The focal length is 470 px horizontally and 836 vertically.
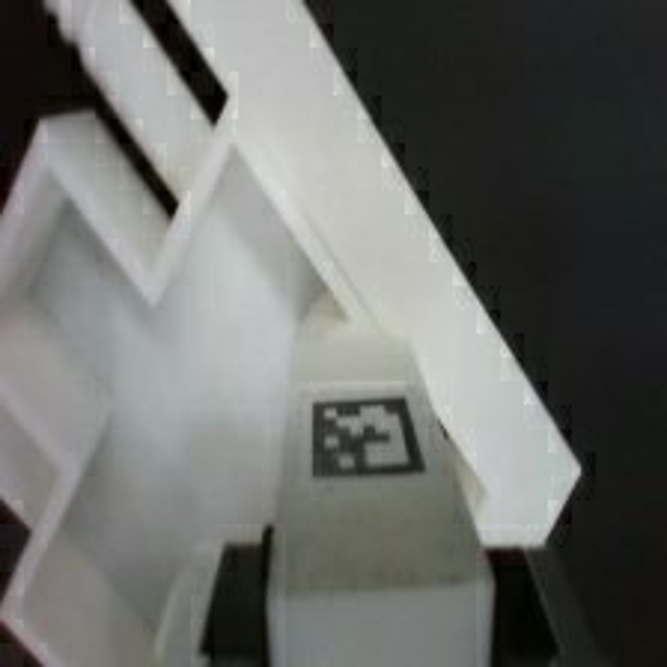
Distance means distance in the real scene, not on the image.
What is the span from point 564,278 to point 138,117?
0.132 metres

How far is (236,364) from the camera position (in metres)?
0.150

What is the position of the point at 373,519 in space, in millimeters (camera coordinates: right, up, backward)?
(5, -16, -68)

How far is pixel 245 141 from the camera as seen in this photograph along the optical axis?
0.113 metres

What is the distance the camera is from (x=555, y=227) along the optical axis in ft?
0.500

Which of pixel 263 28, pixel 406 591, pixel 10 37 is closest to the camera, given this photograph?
pixel 406 591

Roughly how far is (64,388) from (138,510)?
3.4 cm

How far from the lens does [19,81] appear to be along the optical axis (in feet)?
0.435

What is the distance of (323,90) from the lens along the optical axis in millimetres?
112

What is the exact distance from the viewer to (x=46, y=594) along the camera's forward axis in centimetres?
14.0

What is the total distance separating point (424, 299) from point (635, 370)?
91 mm

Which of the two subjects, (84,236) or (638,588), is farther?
(638,588)

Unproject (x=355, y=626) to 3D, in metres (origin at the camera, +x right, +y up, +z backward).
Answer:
(0.002, -0.022, -0.062)

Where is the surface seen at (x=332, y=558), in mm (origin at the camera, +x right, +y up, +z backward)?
(-1, -18, -64)

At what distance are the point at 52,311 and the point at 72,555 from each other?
46 millimetres

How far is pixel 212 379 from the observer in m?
0.150

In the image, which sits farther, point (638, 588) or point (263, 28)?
point (638, 588)

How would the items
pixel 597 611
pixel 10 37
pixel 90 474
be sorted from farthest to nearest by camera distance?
pixel 597 611 > pixel 90 474 > pixel 10 37

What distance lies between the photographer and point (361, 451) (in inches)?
3.06

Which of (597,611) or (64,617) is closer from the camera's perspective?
(64,617)

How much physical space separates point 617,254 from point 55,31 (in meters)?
0.176

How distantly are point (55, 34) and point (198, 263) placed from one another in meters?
0.052

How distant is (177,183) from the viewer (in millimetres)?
126
